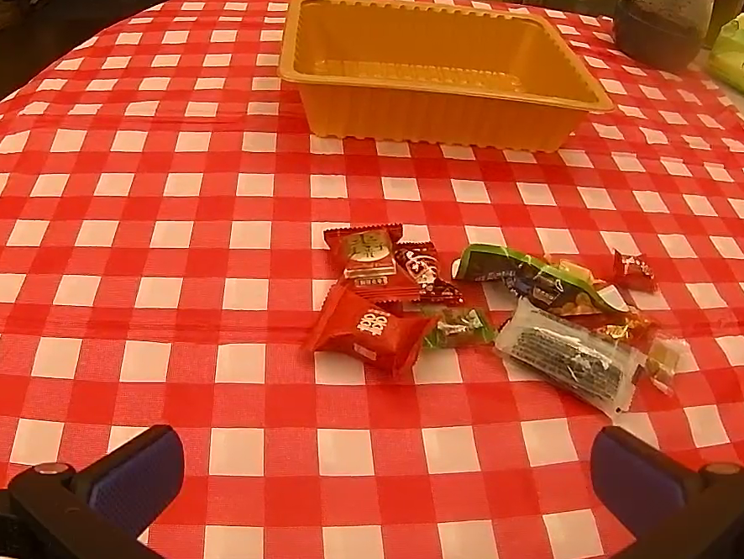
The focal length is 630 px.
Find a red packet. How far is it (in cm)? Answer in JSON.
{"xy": [351, 325], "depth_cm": 34.5}
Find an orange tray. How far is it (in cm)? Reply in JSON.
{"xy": [486, 71], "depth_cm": 65.2}
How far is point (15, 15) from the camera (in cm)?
236.2
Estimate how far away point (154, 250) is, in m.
0.406
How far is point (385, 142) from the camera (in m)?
0.524
